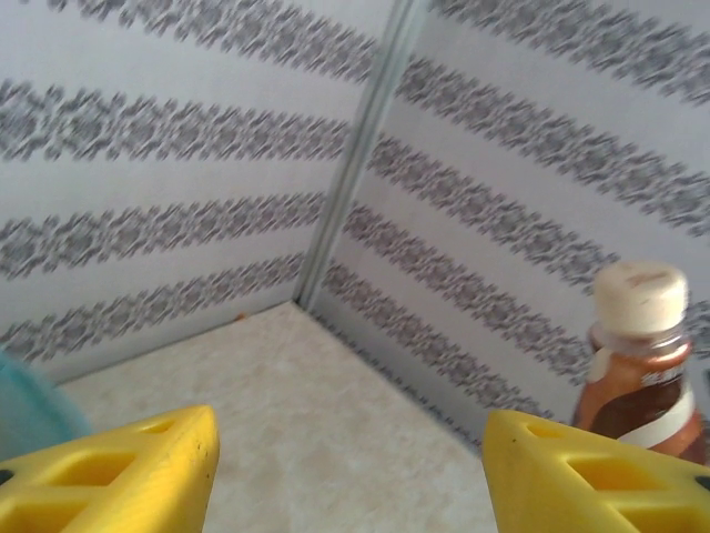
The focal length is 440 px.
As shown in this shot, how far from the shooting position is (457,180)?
70.9 cm

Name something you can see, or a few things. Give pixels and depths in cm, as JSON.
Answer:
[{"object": "brown bottle", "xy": [641, 372], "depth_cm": 17.9}]

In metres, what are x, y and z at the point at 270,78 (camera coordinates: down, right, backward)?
(-0.254, -0.103, -0.576)

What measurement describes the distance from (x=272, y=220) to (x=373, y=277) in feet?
0.744

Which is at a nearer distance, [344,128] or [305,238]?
[344,128]

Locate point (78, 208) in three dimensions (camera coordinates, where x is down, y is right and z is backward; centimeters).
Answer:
(-6.8, -29.5, -47.3)

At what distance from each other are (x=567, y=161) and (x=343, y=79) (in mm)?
357

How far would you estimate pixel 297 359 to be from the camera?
0.763 meters

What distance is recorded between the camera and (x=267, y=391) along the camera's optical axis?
2.218 feet

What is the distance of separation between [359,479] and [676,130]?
606 millimetres

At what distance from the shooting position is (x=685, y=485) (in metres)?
0.062

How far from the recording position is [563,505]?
0.062m

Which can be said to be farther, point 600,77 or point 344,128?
point 344,128

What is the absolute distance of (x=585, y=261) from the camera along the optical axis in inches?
24.63

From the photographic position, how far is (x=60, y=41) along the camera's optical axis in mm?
379

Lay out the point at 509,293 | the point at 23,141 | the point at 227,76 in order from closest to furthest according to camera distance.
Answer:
1. the point at 23,141
2. the point at 227,76
3. the point at 509,293

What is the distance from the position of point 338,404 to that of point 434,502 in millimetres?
199

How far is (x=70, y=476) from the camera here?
6.9 cm
